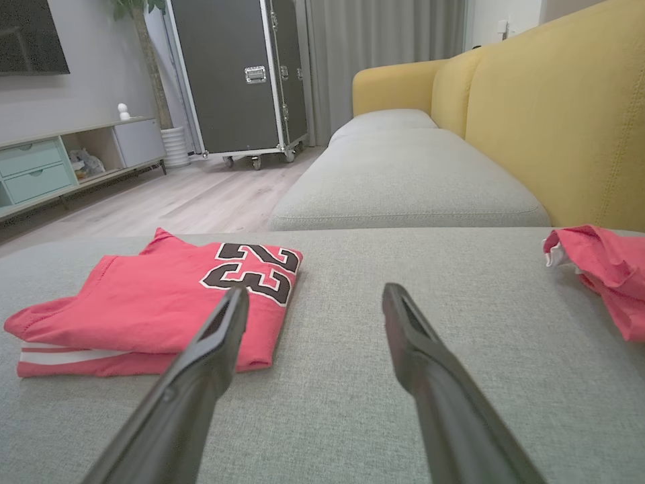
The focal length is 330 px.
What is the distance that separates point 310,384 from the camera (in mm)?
215

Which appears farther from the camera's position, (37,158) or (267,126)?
(267,126)

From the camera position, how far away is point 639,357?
0.215 metres

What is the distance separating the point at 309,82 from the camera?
350.3cm

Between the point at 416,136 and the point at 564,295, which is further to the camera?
the point at 416,136

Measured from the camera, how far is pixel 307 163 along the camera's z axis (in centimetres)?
282.4

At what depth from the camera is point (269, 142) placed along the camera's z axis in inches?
105.45

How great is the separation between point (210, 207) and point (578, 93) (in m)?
1.738

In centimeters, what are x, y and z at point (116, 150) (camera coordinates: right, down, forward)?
(-156.4, -69.7, 249.7)

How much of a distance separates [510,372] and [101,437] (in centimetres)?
26.6

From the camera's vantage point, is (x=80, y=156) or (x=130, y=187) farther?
(x=130, y=187)

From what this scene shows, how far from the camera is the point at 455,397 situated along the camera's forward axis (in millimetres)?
66

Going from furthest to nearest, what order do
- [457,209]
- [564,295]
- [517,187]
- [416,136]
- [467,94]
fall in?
[467,94] > [416,136] > [517,187] > [457,209] > [564,295]

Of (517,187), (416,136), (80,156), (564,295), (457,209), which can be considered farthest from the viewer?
(80,156)

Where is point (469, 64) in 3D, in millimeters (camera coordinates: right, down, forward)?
(648, -781, 1528)

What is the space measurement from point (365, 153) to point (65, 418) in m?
0.940

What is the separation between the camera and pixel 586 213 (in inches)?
22.50

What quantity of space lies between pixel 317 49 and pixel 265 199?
7.169 ft

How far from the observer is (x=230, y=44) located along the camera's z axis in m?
2.444

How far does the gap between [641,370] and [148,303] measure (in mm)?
349

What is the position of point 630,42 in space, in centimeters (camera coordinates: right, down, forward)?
(44.4, -28.9, 48.8)

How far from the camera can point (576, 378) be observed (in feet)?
0.671

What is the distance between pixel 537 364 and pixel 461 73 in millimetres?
1701
